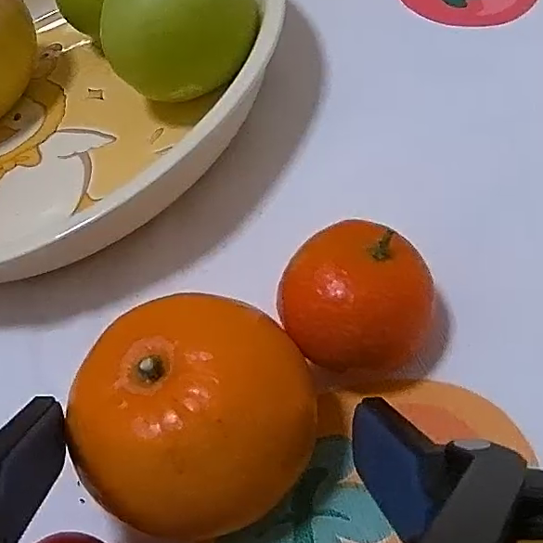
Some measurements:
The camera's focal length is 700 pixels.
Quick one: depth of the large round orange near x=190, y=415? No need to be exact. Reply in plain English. I'd say 123 mm.
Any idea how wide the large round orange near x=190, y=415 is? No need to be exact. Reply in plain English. Maybe 49 mm.
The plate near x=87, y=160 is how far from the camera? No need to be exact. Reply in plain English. 253 mm from the camera.
